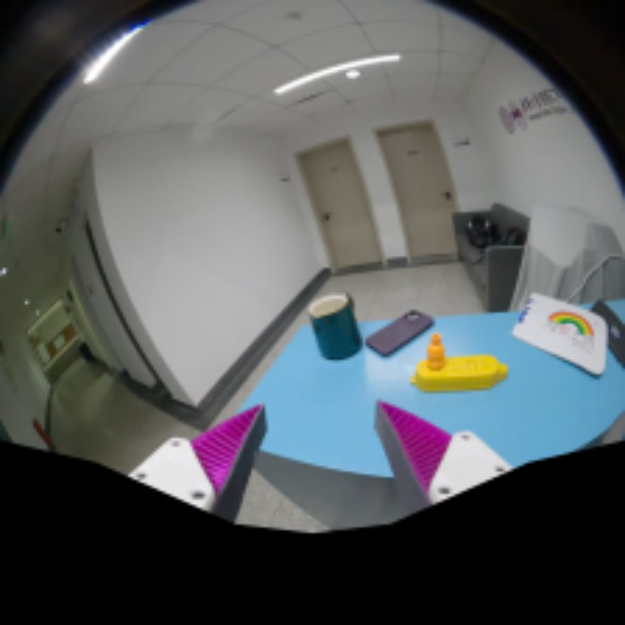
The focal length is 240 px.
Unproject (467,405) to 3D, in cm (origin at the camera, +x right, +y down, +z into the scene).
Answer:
(24.5, 14.9, 30.8)

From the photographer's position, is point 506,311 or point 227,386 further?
point 227,386

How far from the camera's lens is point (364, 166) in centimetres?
304.9

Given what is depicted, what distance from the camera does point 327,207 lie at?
3.662 meters

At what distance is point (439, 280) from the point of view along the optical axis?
266.3 cm

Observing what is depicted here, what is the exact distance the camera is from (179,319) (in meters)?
1.721

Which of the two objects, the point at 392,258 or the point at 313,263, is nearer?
the point at 392,258

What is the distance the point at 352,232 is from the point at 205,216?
2.405 metres

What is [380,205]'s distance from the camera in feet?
10.656

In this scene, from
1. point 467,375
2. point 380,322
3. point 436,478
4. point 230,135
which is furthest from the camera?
point 230,135

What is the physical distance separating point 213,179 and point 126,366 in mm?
2373

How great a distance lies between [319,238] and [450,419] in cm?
377.0

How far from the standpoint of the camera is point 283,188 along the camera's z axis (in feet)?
10.551

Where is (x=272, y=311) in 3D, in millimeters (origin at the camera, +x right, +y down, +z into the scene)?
(-473, -10, 2797)

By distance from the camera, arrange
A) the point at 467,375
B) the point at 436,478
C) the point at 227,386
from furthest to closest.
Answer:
the point at 227,386
the point at 467,375
the point at 436,478

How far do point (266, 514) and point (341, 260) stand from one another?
370.9 cm

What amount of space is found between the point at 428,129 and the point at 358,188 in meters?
1.512

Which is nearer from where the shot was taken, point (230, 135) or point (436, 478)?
point (436, 478)

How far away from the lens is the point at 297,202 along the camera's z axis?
3.542m

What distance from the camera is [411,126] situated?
250.3 cm

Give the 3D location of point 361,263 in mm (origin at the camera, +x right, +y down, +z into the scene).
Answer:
(791, -790, 3903)

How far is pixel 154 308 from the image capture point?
152.1cm

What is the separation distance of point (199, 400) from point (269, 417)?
1.696 m
